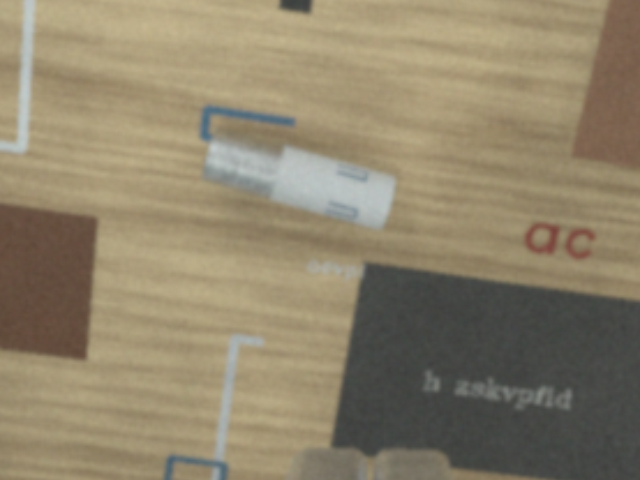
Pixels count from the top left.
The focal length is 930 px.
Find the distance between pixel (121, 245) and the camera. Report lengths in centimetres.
~37.6 centimetres

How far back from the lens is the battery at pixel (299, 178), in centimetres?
~33.9 centimetres

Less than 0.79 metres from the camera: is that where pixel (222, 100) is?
yep

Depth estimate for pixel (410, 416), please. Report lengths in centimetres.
~40.5 centimetres

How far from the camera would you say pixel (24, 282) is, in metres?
~0.385 metres

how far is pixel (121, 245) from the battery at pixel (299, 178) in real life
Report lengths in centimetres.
~8.4 centimetres

